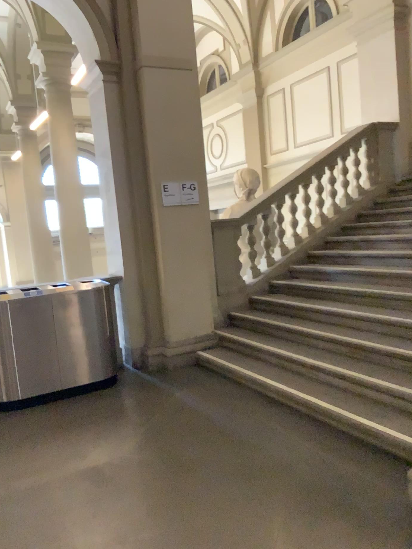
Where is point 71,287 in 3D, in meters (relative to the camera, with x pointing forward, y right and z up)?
(4.40, -1.24, -0.12)

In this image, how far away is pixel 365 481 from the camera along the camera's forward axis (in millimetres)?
2582

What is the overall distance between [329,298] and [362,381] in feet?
5.01

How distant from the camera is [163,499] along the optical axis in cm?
258

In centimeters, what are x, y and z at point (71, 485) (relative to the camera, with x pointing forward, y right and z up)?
(281, -79, -125)

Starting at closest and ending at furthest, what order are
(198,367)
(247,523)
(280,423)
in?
(247,523), (280,423), (198,367)

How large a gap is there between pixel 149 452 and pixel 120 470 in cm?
26

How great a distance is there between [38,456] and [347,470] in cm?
201

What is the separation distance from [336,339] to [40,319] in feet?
8.55

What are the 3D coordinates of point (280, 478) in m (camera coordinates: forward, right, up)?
(2.68, 0.42, -1.15)

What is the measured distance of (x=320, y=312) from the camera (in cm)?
467

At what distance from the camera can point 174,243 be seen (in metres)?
4.96

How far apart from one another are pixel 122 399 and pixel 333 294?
2339 millimetres

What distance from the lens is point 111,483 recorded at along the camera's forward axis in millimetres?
2795

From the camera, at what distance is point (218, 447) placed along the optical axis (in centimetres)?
312

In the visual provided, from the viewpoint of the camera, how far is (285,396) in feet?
12.1

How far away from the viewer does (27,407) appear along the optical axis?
13.7 feet

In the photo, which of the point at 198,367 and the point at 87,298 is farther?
the point at 198,367

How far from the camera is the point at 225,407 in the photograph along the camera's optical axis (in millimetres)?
3812

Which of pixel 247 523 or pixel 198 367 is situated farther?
pixel 198 367

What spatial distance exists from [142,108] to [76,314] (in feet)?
7.42

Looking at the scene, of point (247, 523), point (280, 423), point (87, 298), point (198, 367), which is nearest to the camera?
point (247, 523)
